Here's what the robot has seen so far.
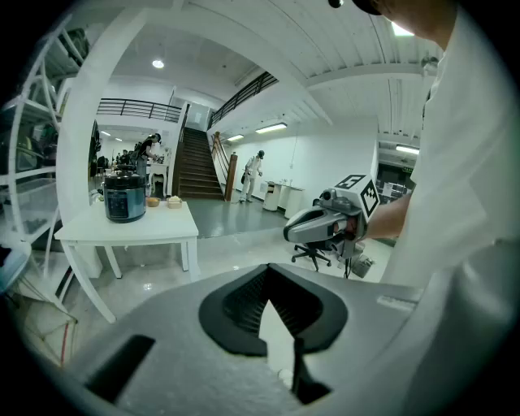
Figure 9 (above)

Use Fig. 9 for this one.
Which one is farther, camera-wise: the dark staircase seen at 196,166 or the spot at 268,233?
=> The dark staircase seen at 196,166 is further.
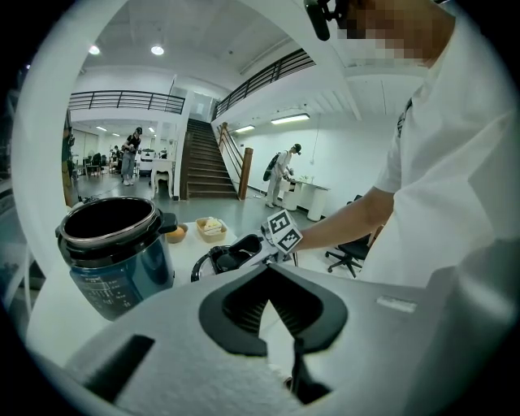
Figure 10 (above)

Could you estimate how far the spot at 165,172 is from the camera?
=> Maybe 2.18 metres.
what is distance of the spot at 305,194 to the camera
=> I'd estimate 3.04 metres.
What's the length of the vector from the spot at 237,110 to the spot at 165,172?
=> Around 2.82 metres, point to point.
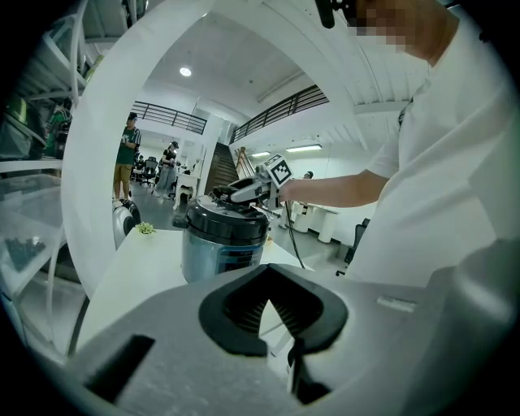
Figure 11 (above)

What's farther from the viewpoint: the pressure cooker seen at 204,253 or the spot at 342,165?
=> Probably the spot at 342,165.
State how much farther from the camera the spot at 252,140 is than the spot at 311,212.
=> Close to 1.06 metres.
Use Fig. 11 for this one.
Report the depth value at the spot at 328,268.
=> It's roughly 1.97 metres from the lens.
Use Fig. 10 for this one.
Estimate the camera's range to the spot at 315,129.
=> That's 2.71 metres.
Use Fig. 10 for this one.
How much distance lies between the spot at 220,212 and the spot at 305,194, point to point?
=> Estimated: 2.10 metres.
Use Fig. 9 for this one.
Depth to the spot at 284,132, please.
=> The spot at 284,132 sits about 3.38 metres away.
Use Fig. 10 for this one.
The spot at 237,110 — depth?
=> 3.25 metres.
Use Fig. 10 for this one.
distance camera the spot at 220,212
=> 2.16 metres or so.
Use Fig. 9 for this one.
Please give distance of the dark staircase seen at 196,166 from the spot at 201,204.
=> Close to 1.78 metres.
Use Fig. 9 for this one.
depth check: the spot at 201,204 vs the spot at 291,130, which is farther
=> The spot at 291,130 sits farther back.
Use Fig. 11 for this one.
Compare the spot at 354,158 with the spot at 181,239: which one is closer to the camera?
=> The spot at 181,239 is closest.
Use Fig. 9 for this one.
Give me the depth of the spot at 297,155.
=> 3.10 metres, roughly.
